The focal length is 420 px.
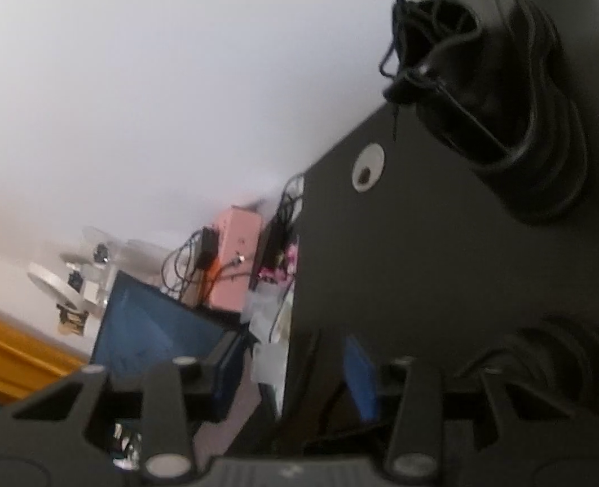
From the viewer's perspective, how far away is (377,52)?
44.1 cm

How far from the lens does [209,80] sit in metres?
0.51

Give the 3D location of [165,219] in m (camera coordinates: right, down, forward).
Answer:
(-0.285, -0.052, 0.860)

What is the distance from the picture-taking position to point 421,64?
0.20 metres

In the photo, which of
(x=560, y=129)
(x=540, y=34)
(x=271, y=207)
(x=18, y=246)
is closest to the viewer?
(x=560, y=129)

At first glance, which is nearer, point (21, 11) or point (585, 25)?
point (585, 25)

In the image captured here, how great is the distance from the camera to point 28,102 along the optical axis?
55.3 centimetres

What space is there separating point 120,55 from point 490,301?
0.51 metres

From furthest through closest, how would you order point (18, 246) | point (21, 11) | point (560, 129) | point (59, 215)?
point (18, 246), point (59, 215), point (21, 11), point (560, 129)

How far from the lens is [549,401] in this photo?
73mm

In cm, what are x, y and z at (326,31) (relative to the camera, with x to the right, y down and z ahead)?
(3.2, -23.8, 42.6)

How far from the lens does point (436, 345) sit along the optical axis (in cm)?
31.5

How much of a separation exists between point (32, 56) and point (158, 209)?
42.1cm

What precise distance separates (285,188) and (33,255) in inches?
37.68

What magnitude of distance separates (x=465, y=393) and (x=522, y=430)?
0.02m

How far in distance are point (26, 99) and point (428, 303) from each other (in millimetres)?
654

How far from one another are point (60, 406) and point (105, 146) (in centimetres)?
68.2

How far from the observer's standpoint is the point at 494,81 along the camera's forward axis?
0.21 metres

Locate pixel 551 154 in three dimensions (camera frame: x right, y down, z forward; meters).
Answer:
(0.158, -0.055, 0.223)

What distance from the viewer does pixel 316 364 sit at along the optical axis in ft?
1.50

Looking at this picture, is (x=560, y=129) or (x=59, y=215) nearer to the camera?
(x=560, y=129)

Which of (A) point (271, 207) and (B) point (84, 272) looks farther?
(B) point (84, 272)

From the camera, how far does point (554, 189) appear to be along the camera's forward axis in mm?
236
